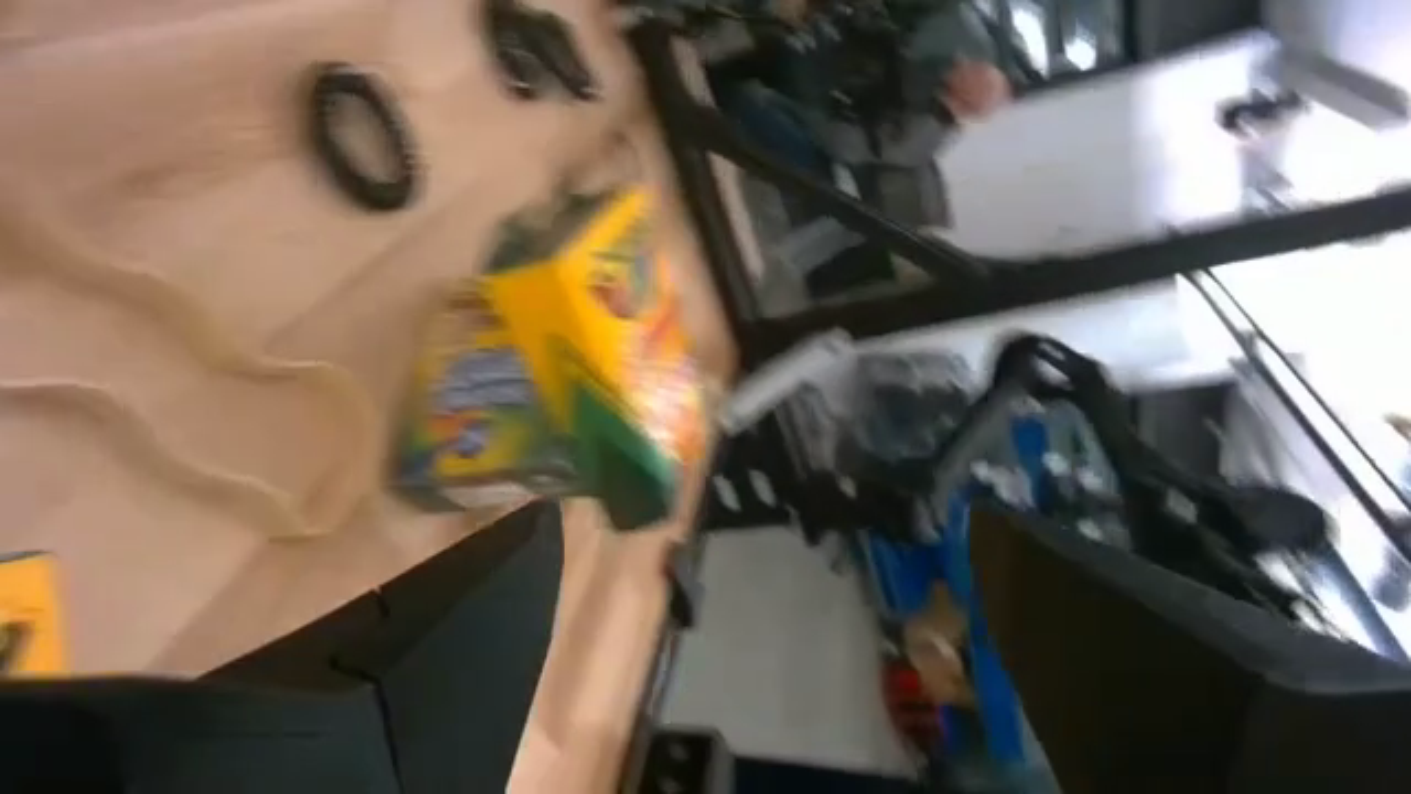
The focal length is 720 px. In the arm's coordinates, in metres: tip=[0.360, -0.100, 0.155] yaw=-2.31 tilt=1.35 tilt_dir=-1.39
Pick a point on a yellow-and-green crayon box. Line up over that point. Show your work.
Yellow-and-green crayon box: pixel (556, 409)
Going straight down, the gripper lands at: (56, 624)
Error right in the picture ≈ 0.064 m
Error up in the picture ≈ 0.074 m
Picture right, in the arm's axes = (cos(yaw), sin(yaw)) = (cos(-2.31), sin(-2.31)) = (-0.674, -0.739)
Picture up, in the arm's axes = (-sin(yaw), cos(yaw)) = (0.739, -0.674)
Move = error right × picture right + error up × picture up = 0.064 × (-0.674, -0.739) + 0.074 × (0.739, -0.674) = (0.012, -0.097) m
Target = tip + move = (0.360, -0.100) + (0.012, -0.097) = (0.372, -0.197) m
Length of the move = √(0.012² + (-0.097)²) = 0.098 m
Lined up before moving (within 0.02 m)? 0.098 ≥ 0.02, so no
